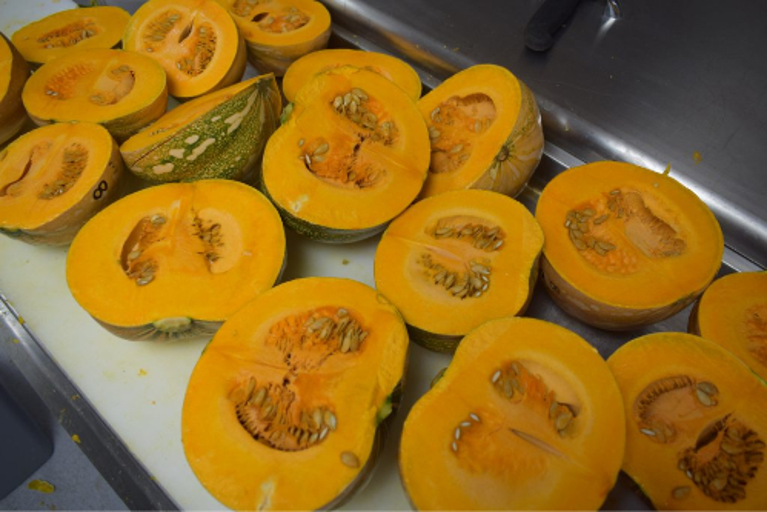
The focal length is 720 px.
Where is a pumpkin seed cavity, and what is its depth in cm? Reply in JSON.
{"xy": [630, 225], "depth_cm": 60.2}
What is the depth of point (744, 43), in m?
0.778
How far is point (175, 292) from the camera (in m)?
0.562
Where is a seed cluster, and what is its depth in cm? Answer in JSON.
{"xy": [280, 417], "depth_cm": 50.7}
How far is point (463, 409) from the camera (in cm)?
48.9
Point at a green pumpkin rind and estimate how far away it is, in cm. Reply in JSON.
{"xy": [215, 140], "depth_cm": 63.1}
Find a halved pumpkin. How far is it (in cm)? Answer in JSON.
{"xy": [295, 395], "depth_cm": 51.1}
